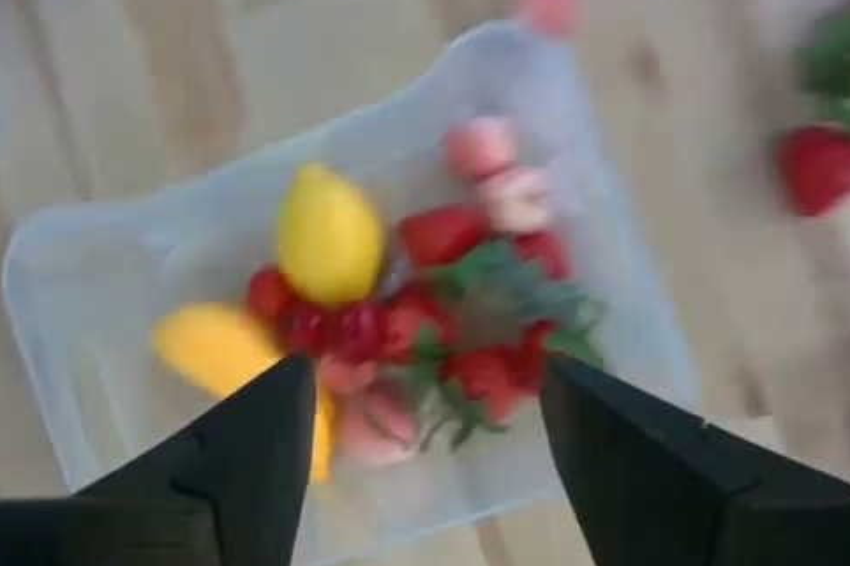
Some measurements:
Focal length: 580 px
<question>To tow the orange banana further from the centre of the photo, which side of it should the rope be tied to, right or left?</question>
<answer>Left</answer>
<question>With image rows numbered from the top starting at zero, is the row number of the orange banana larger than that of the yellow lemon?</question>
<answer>Yes</answer>
